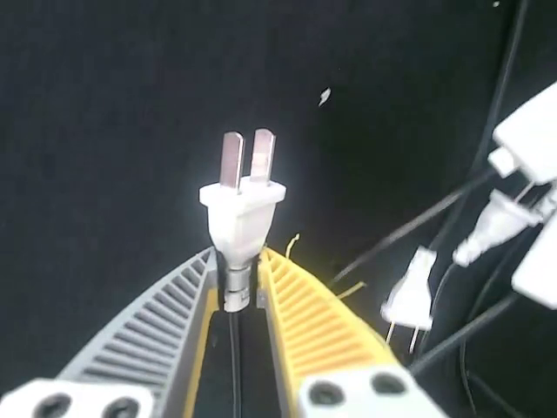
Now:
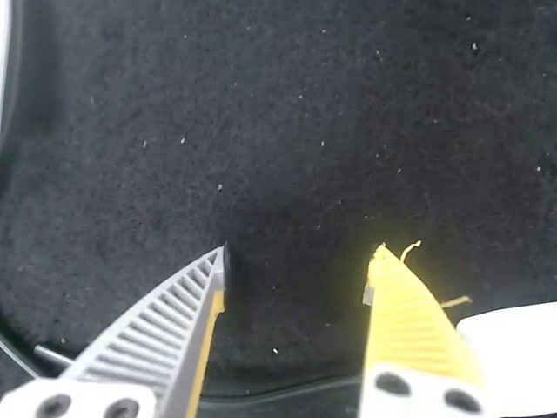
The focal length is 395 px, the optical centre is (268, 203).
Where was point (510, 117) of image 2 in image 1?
out of view
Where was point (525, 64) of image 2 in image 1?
out of view
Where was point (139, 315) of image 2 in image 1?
on the gripper
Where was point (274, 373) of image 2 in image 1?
out of view
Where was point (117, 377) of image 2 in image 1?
on the gripper
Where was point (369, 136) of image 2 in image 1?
out of view
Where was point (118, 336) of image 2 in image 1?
on the gripper
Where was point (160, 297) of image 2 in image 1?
on the gripper
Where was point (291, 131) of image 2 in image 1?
out of view
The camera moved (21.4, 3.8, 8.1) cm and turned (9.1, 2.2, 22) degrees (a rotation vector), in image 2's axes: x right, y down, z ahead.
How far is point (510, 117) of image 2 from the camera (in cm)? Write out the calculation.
Same point in image 1: out of view, so can't triangulate
Depth by eye ≈ 12.9 cm
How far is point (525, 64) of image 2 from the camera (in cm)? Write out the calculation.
Same point in image 1: out of view, so can't triangulate
Depth by eye ≈ 12.7 cm
